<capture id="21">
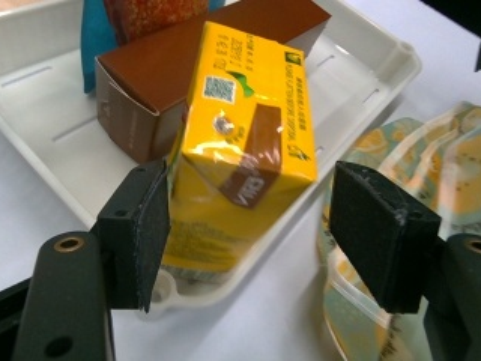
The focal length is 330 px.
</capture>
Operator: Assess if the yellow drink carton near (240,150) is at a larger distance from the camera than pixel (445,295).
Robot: Yes
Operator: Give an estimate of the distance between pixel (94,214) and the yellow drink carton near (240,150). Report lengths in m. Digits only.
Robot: 0.121
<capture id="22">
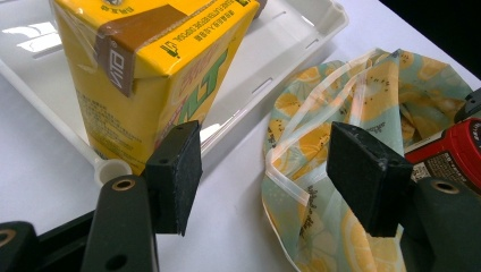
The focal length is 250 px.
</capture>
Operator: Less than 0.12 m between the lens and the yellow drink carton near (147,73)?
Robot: Yes
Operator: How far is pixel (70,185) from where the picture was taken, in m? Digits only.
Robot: 0.145
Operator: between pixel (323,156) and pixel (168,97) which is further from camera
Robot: pixel (323,156)
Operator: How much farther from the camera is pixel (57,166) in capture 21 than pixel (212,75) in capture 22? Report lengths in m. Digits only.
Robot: 0.063
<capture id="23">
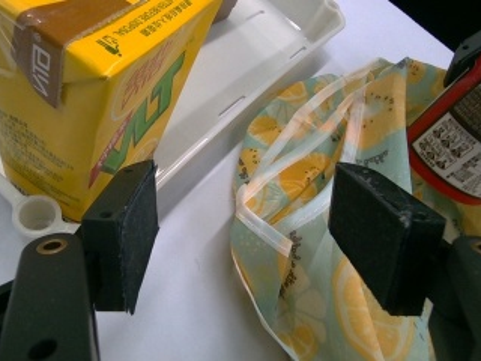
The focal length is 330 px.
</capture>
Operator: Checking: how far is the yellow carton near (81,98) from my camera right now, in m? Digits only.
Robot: 0.076
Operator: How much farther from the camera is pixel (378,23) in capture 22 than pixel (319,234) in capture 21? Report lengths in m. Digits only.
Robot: 0.188
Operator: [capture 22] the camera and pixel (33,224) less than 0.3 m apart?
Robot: Yes
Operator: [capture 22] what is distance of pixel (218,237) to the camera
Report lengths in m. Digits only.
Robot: 0.161
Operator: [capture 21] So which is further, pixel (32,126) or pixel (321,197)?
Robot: pixel (321,197)
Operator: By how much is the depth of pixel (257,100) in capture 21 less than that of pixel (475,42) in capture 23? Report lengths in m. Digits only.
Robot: 0.091
